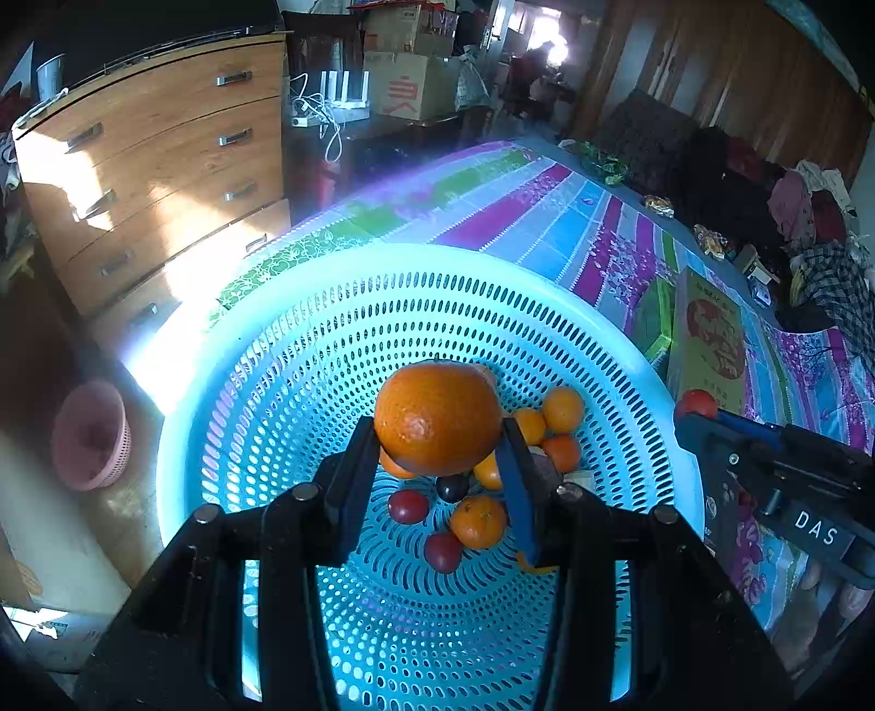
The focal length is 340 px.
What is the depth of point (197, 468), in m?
0.129
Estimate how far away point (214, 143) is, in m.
0.631
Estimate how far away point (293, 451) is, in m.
0.234
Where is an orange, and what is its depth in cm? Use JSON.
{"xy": [437, 417], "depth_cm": 9.6}
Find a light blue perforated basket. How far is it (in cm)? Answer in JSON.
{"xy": [382, 305], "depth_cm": 27.0}
